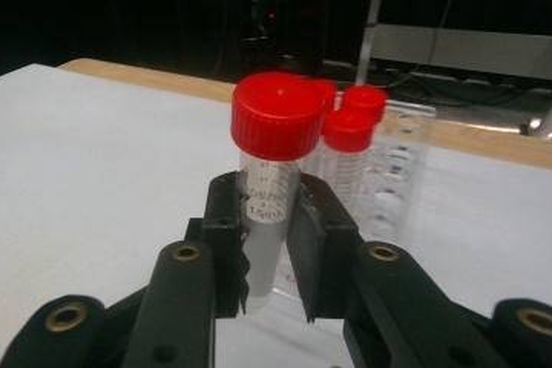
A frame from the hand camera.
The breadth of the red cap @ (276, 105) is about 1.6 centimeters.
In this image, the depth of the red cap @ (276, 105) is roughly 5.9 centimeters.
